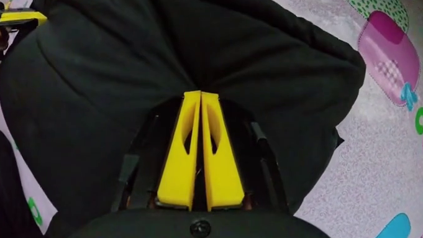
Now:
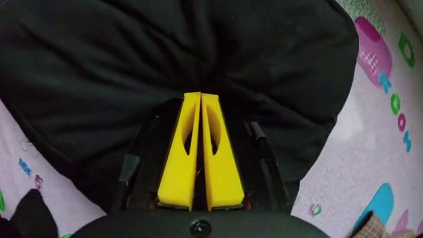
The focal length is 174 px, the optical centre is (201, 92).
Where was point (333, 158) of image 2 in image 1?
[327, 199]
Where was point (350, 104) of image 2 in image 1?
[355, 136]
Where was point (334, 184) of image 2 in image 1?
[328, 224]
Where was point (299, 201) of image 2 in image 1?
out of view
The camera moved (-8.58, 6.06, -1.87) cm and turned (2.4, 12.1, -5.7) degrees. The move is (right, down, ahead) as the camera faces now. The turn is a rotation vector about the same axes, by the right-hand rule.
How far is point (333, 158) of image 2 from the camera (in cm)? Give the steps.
Same point in image 1: (327, 199)
Lens distortion: too large to triangulate
Depth ≈ 20.5 cm
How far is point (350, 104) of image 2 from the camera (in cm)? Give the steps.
Same point in image 1: (355, 136)
Lens distortion: too large to triangulate
Depth ≈ 21.7 cm
